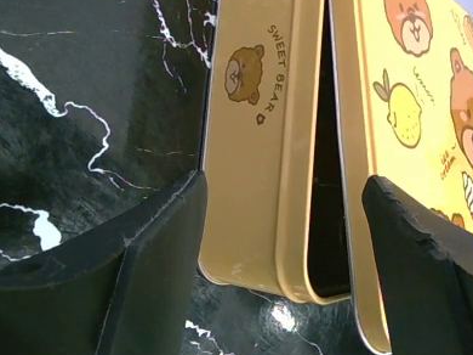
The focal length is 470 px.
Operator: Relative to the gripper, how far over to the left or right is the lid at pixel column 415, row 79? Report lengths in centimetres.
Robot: About 5.9 centimetres to the right, I think.
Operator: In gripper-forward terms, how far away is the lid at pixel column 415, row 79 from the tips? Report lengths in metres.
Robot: Approximately 0.075 metres.
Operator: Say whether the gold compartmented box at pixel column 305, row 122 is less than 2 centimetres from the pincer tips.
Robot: no
